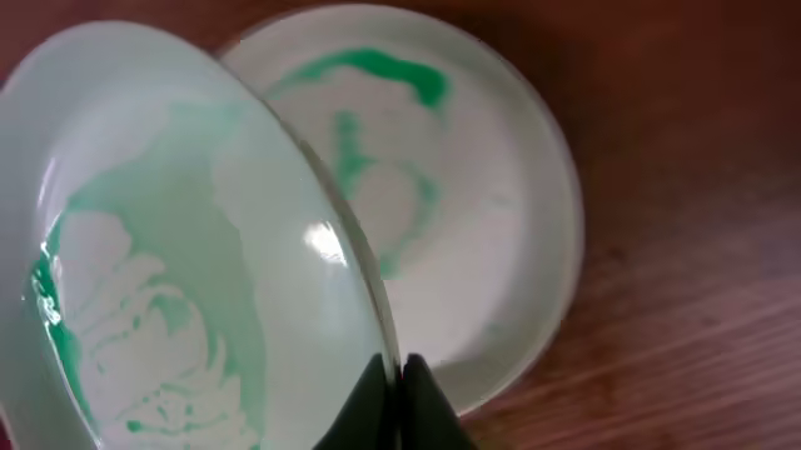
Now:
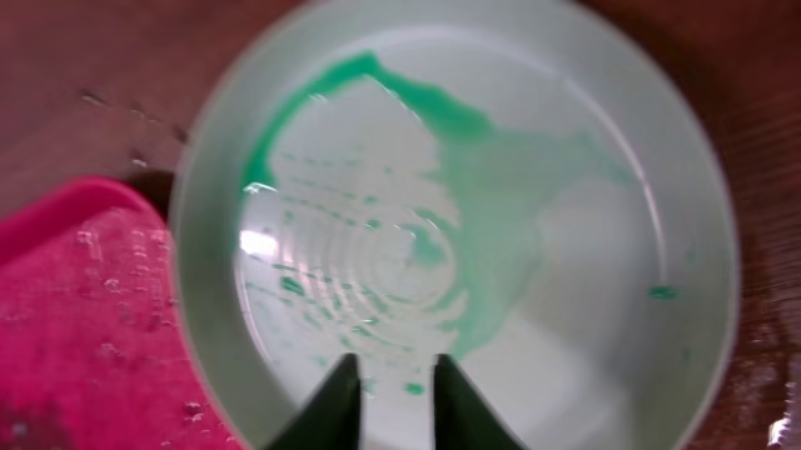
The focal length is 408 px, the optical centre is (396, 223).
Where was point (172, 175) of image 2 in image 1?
hidden
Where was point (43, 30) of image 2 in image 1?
out of view
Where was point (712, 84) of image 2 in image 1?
[503, 27]
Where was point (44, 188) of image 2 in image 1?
out of view
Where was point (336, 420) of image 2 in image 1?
on the gripper
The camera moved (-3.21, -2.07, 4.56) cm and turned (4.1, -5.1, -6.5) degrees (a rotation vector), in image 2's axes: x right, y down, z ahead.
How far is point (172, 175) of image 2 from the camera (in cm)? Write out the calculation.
Match in image 1: hidden, so can't triangulate
Depth by eye ≈ 19.3 cm
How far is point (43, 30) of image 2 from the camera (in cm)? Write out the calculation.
Match in image 1: out of view, so can't triangulate
Depth by eye ≈ 21.1 cm
